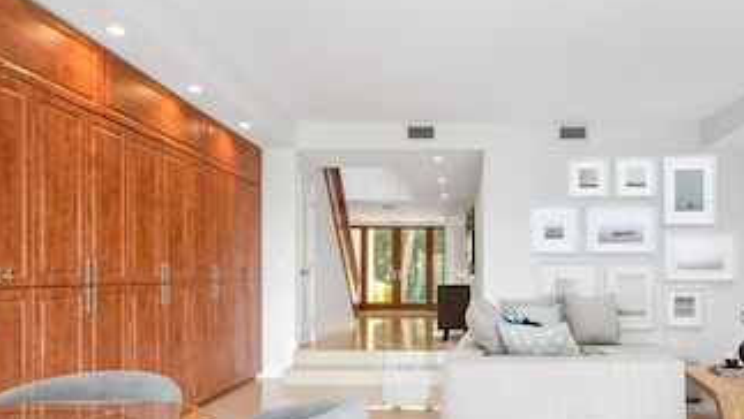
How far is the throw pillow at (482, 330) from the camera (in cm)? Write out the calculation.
Endpoints: (480, 298), (487, 354)
Physical span ≈ 36.5 cm
Span in the image = √((487 - 480)² + (354 - 298)²) = 56 px
Focal length ≈ 690 px
Distance = focal length × physical span / span in the image = 690 × 36.5 / 56 = 449.7 cm
